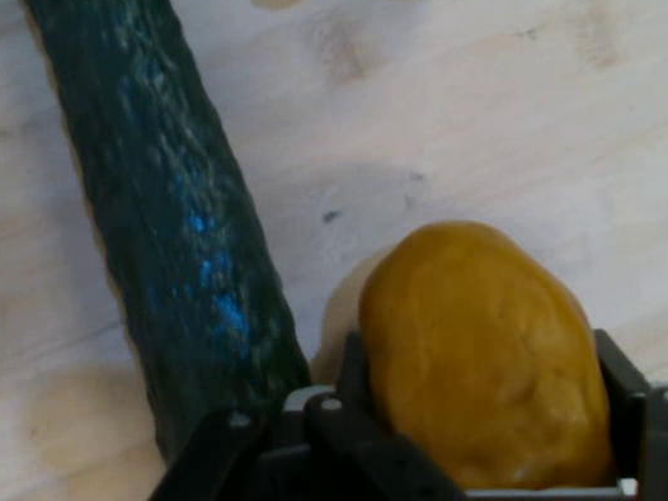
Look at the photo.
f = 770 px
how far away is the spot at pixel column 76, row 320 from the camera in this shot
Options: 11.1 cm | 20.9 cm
20.9 cm
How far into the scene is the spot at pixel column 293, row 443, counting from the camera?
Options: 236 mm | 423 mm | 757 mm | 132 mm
132 mm
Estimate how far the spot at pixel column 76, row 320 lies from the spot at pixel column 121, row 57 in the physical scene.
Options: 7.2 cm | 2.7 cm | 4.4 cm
7.2 cm
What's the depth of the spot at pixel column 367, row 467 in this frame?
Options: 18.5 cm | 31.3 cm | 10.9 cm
10.9 cm
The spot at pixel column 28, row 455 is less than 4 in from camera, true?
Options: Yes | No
No
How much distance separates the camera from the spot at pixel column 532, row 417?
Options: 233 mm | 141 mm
141 mm
